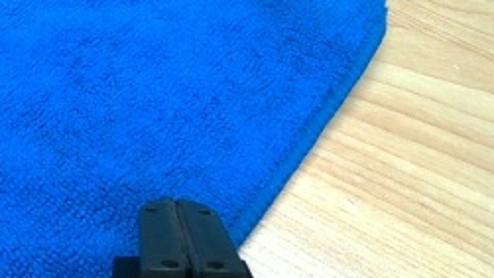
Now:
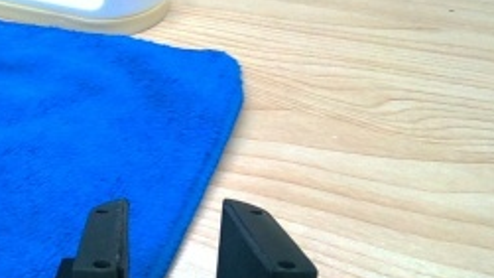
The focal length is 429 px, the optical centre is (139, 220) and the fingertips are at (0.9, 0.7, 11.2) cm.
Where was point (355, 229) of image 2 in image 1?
[472, 177]
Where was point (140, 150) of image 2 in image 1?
[245, 69]
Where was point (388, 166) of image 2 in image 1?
out of view
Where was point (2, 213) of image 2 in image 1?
[72, 114]
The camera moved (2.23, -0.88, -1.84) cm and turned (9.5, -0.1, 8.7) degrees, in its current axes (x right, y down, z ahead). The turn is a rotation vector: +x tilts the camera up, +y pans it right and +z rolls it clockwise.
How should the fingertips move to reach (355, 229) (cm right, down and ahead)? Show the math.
Match in image 1: (472, 177)
Lens distortion: small
With the camera's turn undone = (472, 177) rotated by (-9.5, 0.1, -8.7) degrees = (464, 199)
Disparity in x = 464 - 355 = 109 px
Pixels from centre = 464 - 139 = 325 px
Depth = (focal length × move right - pixels from centre × move ahead) / disparity = (429 × 2.23 - 325 × (-1.84)) / 109 = (956.67 - (-598)) / 109 = 1554.67 / 109 = 14.3 cm
Right of the camera = (x - centre x) × depth / focal length = (355 - 139) × 14.3 / 429 = 7.2 cm
Down from the camera = (y - centre y) × depth / focal length = (229 - 220) × 14.3 / 429 = 0.3 cm
Offset = (right, down, depth) - fingertips = (7.2, 0.3, 14.3) - (0.9, 0.7, 11.2) = (6.3, -0.4, 3.1) cm
Between the fingers? no
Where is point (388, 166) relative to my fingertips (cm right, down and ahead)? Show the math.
Match in image 1: out of view, so can't triangulate
Depth by eye ≈ 16.8 cm
Right of the camera = (x - centre x) × depth / focal length = (388 - 139) × 16.8 / 429 = 9.8 cm
Down from the camera = (y - centre y) × depth / focal length = (166 - 220) × 16.8 / 429 = -2.1 cm
Offset = (right, down, depth) - fingertips = (9.8, -2.1, 16.8) - (0.9, 0.7, 11.2) = (8.9, -2.8, 5.6) cm
Between the fingers? no
